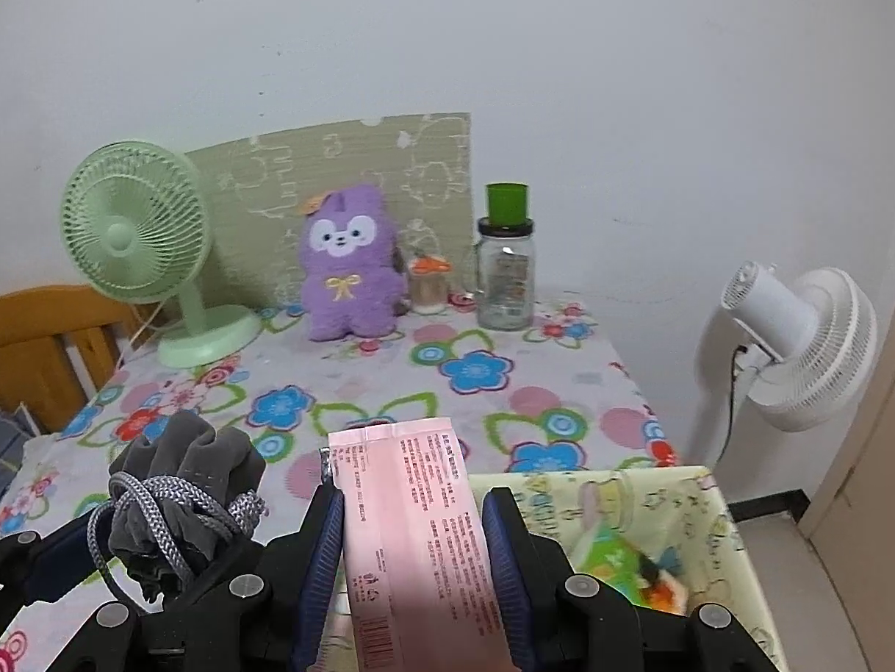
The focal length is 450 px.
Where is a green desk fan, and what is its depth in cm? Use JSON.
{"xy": [137, 232], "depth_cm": 43.1}
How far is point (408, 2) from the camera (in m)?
0.46
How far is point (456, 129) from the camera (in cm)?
57.1
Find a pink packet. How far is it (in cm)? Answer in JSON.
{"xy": [439, 670], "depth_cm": 9.4}
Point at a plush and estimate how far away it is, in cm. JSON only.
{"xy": [353, 285], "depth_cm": 56.9}
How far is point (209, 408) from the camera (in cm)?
48.9
